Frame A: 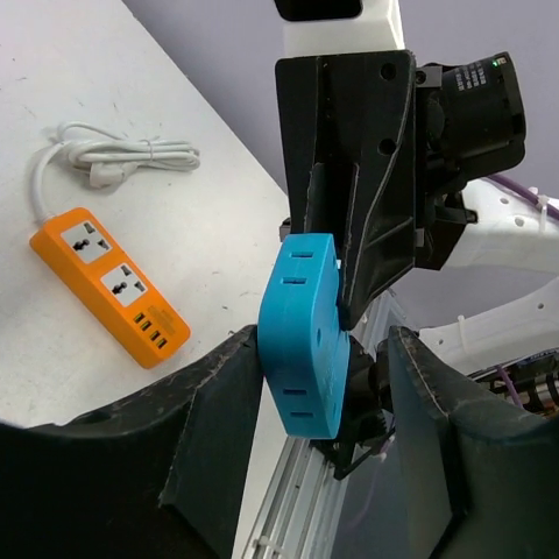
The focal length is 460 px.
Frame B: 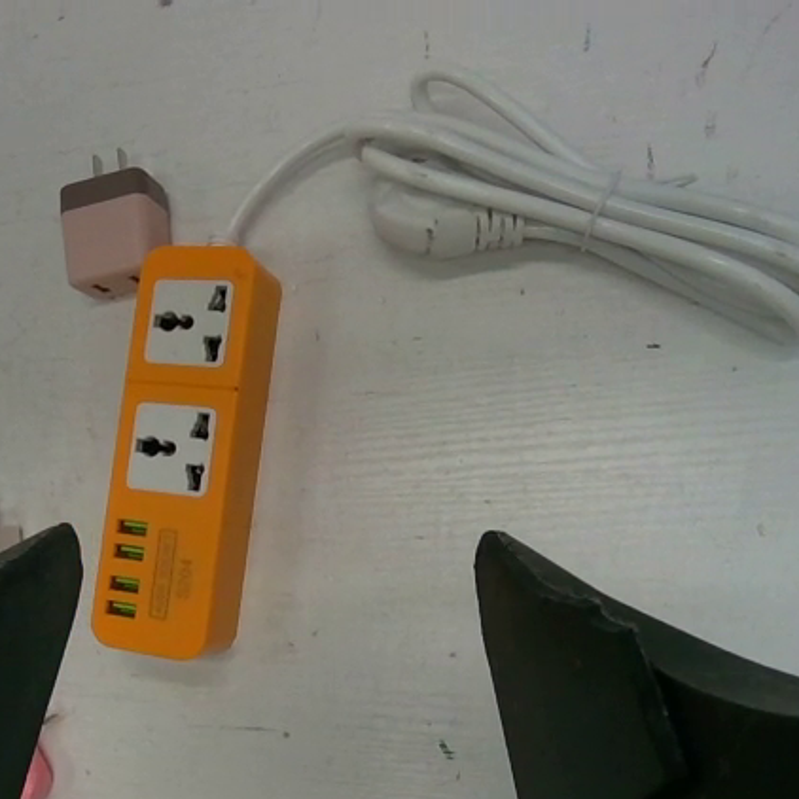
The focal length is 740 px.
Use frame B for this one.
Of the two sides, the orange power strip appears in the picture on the left.
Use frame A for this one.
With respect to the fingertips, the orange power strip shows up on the left side of the frame.
